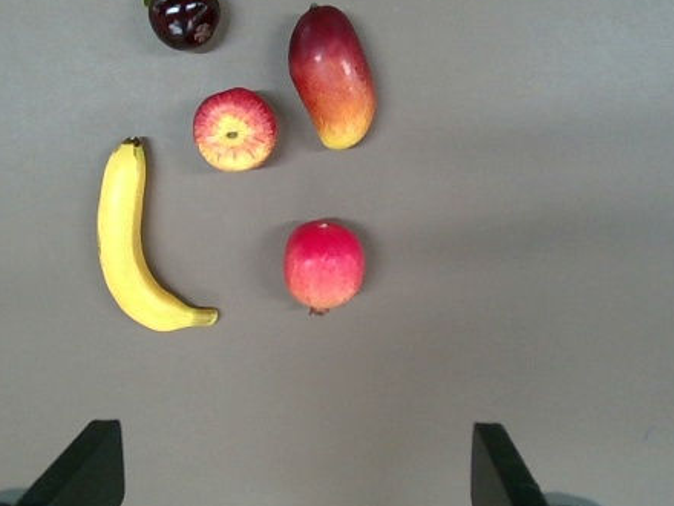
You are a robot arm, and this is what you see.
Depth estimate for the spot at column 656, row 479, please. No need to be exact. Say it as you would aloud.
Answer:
Twenty-five inches.
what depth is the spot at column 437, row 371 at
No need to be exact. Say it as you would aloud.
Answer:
Twenty-four inches.
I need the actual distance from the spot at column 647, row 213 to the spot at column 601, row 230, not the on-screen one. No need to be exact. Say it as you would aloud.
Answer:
Two inches.
